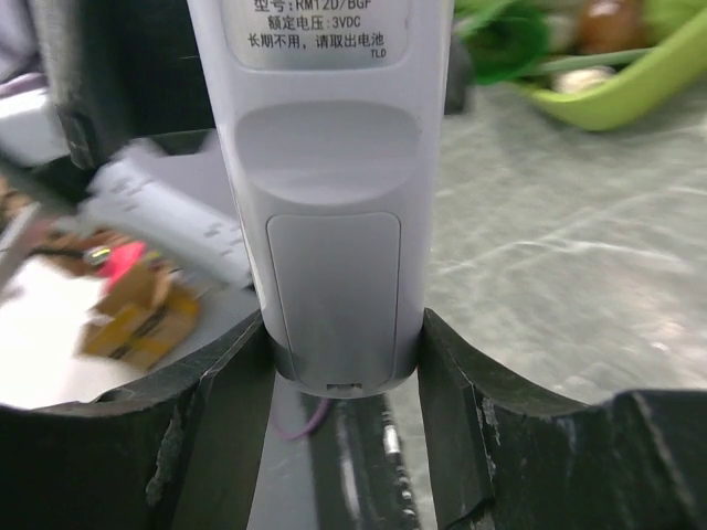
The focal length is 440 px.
Depth reading at the spot at (x=403, y=212)?
a) 4 cm
b) 6 cm
c) 9 cm

c)

Depth reading at the spot at (x=505, y=362)?
a) 42 cm
b) 23 cm

a)

Depth reading at the spot at (x=415, y=18)?
a) 7 cm
b) 4 cm

a)

